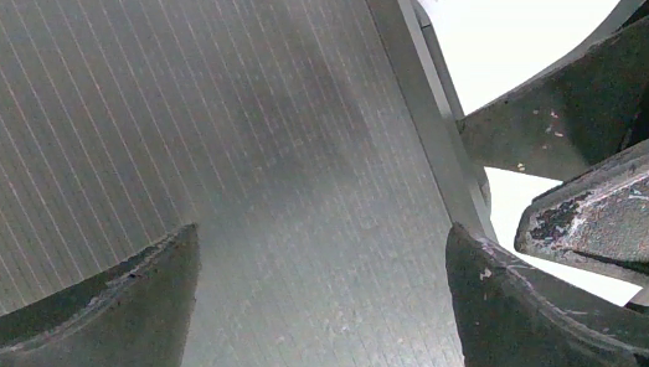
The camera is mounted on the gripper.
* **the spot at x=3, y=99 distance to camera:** 0.133 m
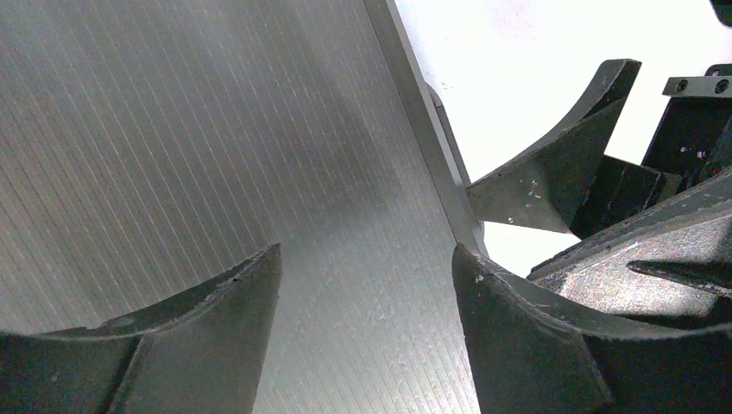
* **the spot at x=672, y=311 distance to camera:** 0.121 m
